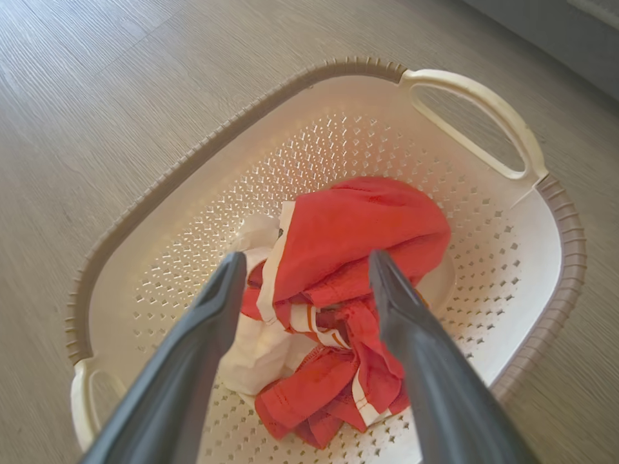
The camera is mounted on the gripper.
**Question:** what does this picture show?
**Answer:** a gripper reaching over a cream plastic basket with red and white cloth in it, sitting on a wood-look floor.

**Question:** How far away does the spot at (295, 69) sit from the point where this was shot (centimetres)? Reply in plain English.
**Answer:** About 41.4 centimeters from the camera.

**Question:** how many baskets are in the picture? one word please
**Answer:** one

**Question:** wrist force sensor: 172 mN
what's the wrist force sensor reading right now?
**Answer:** 172 mN

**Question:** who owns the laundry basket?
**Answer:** can't tell from the photo

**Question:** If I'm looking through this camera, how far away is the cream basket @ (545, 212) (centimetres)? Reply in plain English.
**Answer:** It's about 19.0 centimeters away.

